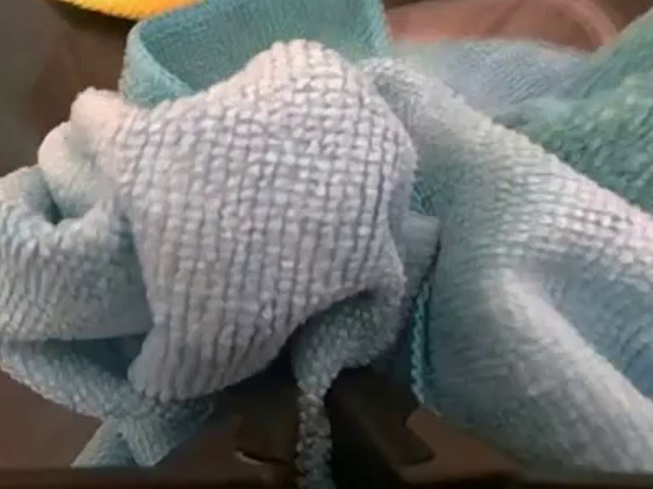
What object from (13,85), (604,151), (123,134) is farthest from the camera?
(13,85)

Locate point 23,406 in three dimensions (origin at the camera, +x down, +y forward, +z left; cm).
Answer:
(5.1, 15.5, 9.6)

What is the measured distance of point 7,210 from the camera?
83 millimetres

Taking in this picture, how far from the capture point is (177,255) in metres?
0.077

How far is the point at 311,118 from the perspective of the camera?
0.267 feet

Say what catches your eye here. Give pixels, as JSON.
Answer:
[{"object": "teal towel", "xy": [310, 434]}]

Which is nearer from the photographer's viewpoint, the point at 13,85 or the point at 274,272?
the point at 274,272

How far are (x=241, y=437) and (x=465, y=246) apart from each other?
0.054 m

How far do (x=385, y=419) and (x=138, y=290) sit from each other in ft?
0.140

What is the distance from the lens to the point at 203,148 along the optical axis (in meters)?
0.078

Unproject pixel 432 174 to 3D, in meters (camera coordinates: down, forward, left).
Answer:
(-0.013, 0.105, -0.020)

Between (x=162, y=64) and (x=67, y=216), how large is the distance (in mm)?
47

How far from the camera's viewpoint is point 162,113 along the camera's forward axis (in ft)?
0.262

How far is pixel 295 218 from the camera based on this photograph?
0.261 feet

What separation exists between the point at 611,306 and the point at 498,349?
0.071 ft

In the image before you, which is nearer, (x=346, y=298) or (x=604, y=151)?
(x=346, y=298)

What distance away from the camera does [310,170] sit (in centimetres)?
8.0

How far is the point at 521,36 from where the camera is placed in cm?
16.3
